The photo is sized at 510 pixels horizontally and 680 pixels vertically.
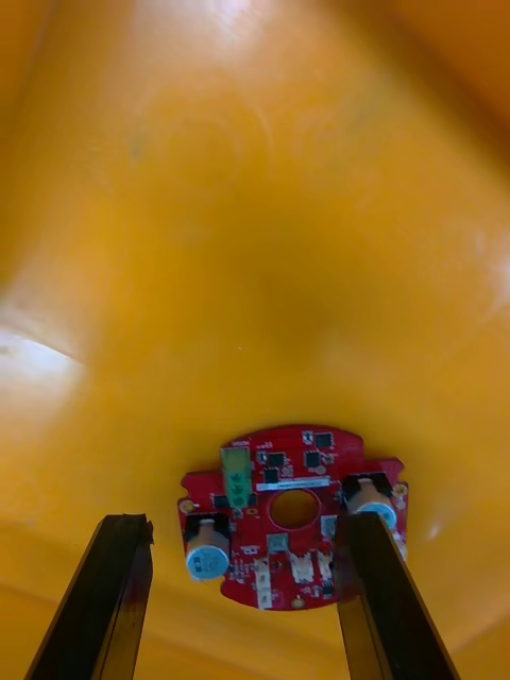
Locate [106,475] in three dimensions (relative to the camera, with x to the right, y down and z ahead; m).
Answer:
(-0.055, 0.058, 0.165)

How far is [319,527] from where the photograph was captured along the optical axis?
0.171 meters

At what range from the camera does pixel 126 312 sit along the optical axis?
135mm

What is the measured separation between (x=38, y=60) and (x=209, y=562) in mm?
168

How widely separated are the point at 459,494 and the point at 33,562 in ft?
0.625

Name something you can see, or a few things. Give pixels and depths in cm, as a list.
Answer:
- round red circuit board [292, 516]: 17.2 cm

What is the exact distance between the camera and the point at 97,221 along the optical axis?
12.3 centimetres

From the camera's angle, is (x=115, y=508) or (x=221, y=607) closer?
(x=115, y=508)

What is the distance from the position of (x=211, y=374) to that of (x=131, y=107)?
85mm

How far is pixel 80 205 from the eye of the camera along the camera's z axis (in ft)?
0.396

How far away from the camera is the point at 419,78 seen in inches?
4.27

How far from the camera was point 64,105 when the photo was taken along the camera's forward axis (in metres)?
0.109

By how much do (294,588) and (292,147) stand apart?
0.172 m

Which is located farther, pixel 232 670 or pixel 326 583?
pixel 232 670

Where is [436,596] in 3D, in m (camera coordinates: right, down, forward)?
(0.097, 0.136, 0.210)

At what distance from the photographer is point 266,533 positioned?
0.170 m

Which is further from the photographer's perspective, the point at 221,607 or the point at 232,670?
the point at 232,670

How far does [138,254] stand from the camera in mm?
127
